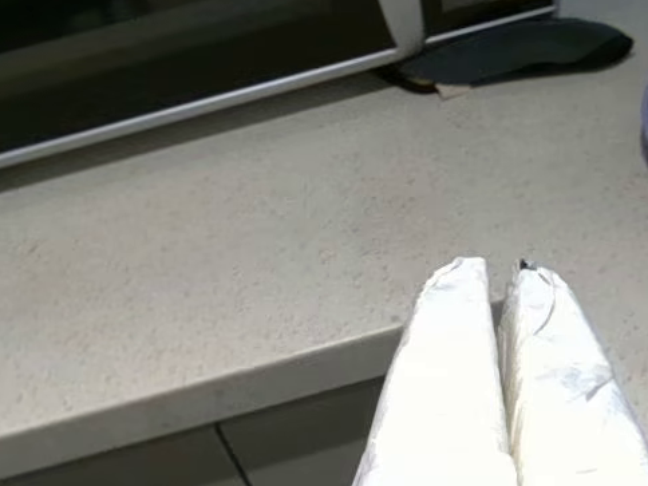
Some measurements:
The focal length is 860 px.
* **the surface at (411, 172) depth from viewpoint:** 0.590 meters
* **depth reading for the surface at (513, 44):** 0.625 meters
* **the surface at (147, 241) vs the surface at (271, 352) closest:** the surface at (271, 352)
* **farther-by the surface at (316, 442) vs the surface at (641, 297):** 0.074 meters
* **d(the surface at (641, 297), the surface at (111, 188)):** 0.396 meters
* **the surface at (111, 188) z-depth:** 0.668 meters
